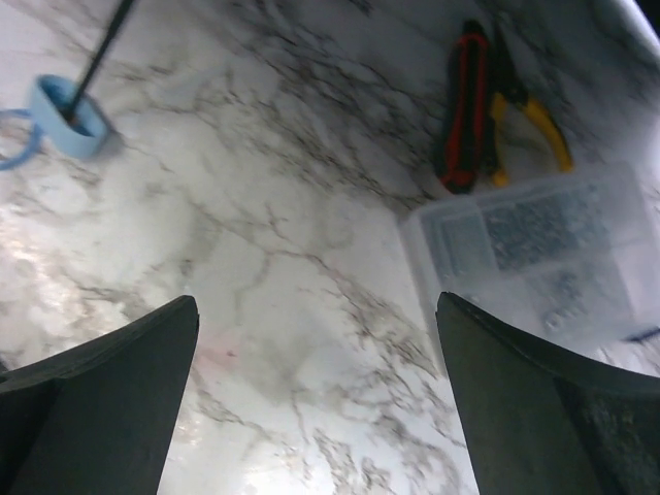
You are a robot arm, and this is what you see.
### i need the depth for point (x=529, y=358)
0.084 meters.

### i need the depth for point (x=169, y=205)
0.292 meters.

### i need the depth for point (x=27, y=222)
0.271 meters.

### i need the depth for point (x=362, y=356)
0.303 meters.

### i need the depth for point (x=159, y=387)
0.114 meters.

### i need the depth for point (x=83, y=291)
0.271 meters.

